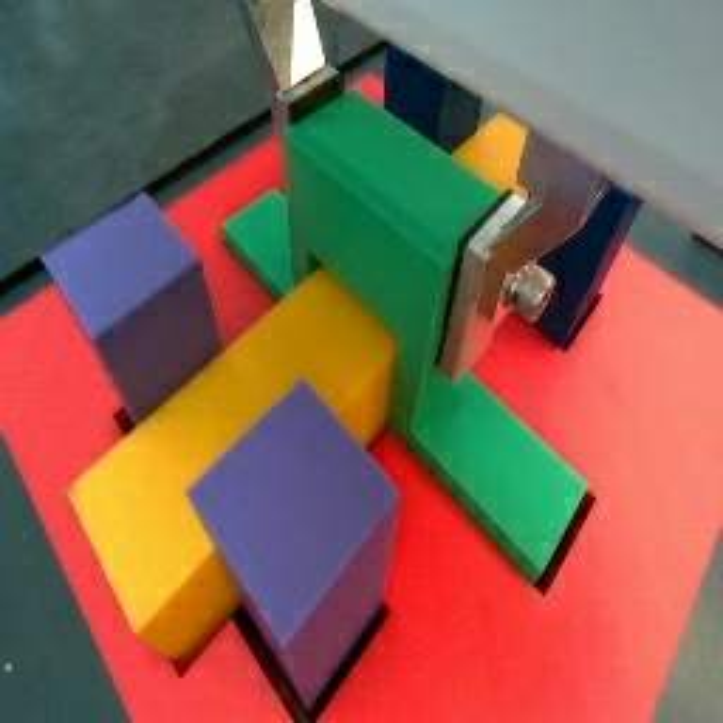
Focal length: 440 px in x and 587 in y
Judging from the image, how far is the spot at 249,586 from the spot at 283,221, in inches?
That's roughly 5.7 in.
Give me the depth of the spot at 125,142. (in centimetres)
Close to 28.6 cm.
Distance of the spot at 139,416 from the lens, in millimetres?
124 mm.
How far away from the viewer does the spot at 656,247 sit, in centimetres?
Approximately 28.2 cm.
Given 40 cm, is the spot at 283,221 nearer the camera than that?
yes
